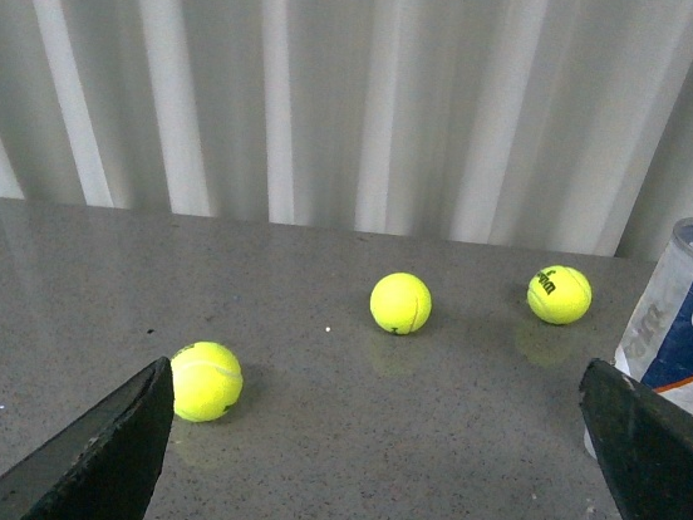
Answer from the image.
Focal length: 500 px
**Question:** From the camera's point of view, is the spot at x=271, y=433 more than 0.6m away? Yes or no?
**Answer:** No.

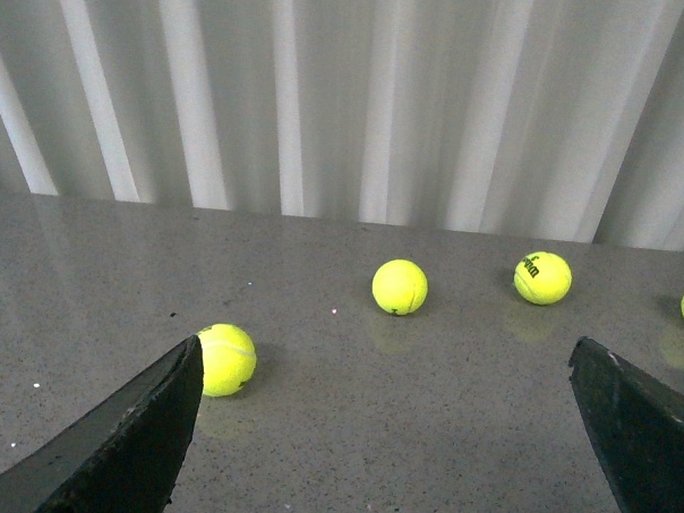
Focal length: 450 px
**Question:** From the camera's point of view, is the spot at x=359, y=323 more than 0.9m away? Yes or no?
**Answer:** No.

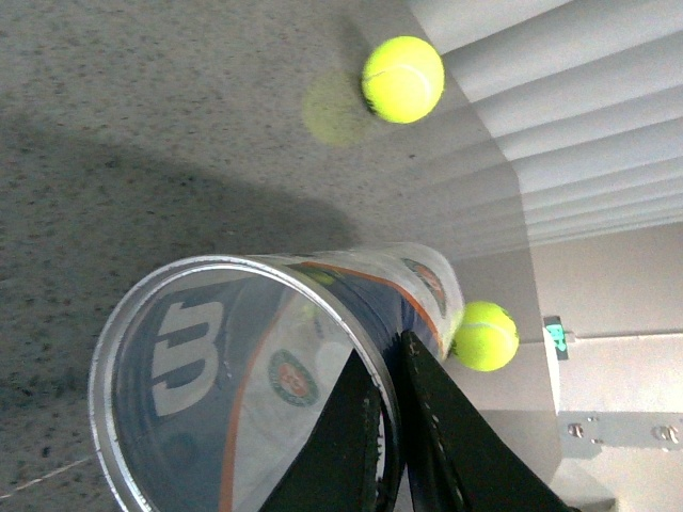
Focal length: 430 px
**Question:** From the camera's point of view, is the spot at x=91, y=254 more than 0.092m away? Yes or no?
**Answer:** Yes.

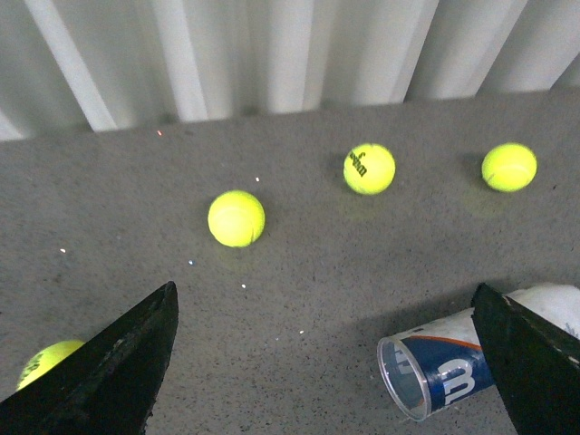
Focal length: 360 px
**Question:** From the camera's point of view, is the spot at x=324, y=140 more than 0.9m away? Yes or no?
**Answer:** No.

